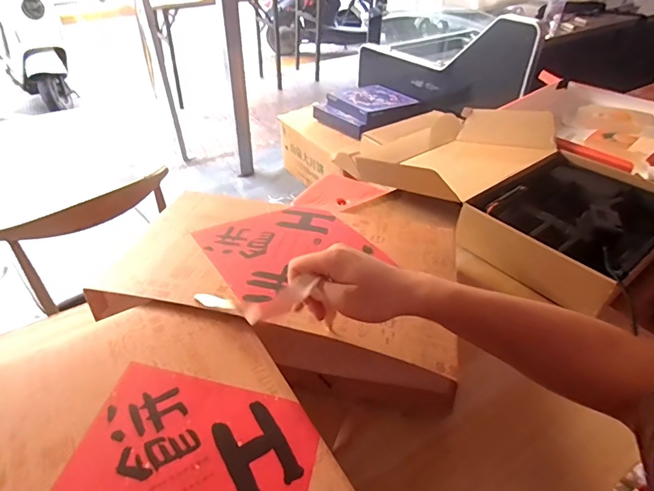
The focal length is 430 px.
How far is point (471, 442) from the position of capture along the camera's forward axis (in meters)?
0.53

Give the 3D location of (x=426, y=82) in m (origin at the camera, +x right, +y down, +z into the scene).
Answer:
(0.524, -0.873, 2.365)

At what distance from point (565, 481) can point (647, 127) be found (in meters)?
0.95

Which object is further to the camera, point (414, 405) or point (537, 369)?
point (414, 405)

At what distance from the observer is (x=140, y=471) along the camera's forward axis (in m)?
0.40

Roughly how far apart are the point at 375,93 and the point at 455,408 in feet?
6.65

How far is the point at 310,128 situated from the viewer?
7.204 feet

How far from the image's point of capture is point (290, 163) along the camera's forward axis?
7.934 feet

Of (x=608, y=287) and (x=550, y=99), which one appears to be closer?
(x=608, y=287)

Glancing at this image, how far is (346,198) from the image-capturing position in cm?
148.1

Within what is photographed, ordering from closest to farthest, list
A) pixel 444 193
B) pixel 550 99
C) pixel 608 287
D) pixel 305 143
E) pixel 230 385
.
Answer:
1. pixel 230 385
2. pixel 608 287
3. pixel 444 193
4. pixel 550 99
5. pixel 305 143

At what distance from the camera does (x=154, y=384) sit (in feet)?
1.51

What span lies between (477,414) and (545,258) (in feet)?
0.96

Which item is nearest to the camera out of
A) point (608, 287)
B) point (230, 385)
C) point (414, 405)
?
point (230, 385)

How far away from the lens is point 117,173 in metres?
2.54

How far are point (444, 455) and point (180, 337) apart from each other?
343 mm

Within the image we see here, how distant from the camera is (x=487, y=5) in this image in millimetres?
1981

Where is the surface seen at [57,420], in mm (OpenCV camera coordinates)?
(-275, 179, 426)

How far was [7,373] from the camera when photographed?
464 millimetres

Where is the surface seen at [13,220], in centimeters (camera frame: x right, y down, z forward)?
(-166.6, -13.1, 219.8)

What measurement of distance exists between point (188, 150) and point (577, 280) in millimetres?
2435

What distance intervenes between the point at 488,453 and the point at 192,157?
2.51 m
